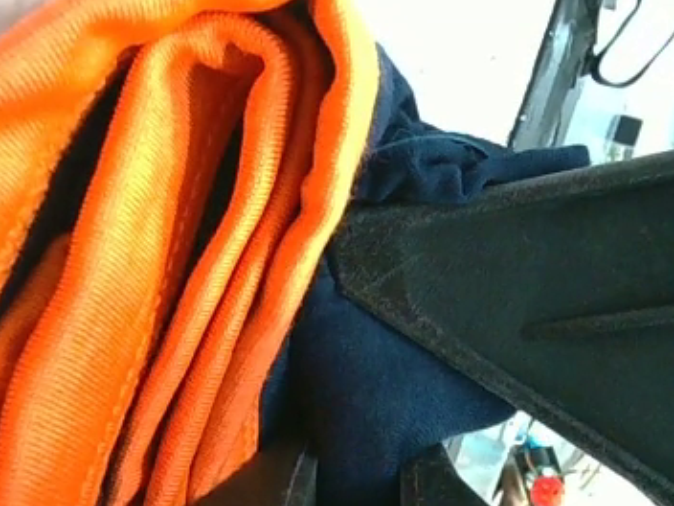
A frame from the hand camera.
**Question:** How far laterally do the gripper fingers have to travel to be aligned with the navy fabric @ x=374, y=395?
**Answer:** right 0.3 centimeters

